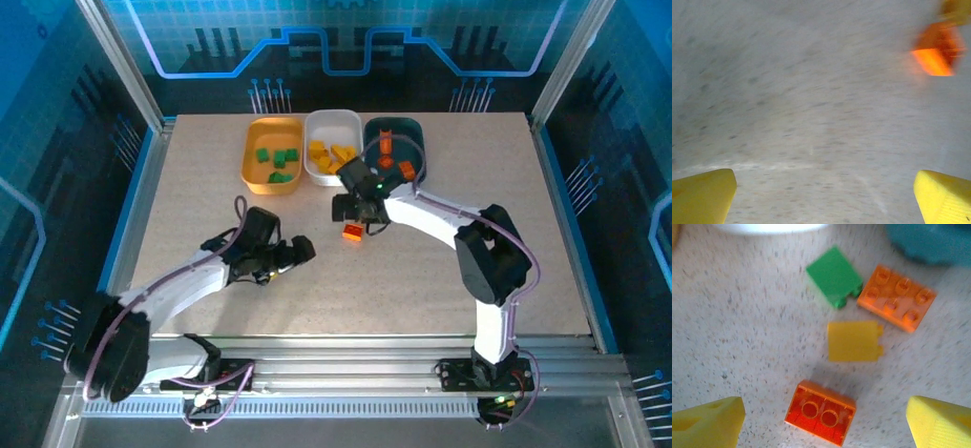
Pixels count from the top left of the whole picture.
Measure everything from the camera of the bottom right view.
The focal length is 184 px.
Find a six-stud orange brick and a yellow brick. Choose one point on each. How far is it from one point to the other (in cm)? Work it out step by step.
Six-stud orange brick: pixel (897, 303), depth: about 13.2 cm
Yellow brick: pixel (854, 341), depth: about 14.2 cm
Gap in the image plane: about 4.1 cm
Depth gap = 14.2 - 13.2 = 1.0 cm
Total distance = sqrt(gap in the image plane^2 + depth gap^2) = sqrt(4.1^2 + 1.0^2) = 4.2 cm
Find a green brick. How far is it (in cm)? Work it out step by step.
Pixel: (833, 277)
Opposite edges: (819, 256), (849, 294)
Apparent span = sqrt((849 - 819)^2 + (294 - 256)^2) = 48 px
True span: about 3.9 cm
Depth = focal length * true span / apparent span = 184 * 3.9 / 48 = 15.0 cm
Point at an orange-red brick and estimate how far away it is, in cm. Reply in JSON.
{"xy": [820, 411], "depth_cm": 14.1}
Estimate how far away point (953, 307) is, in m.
0.145
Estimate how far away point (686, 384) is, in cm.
18.2
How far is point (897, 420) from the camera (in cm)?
15.1
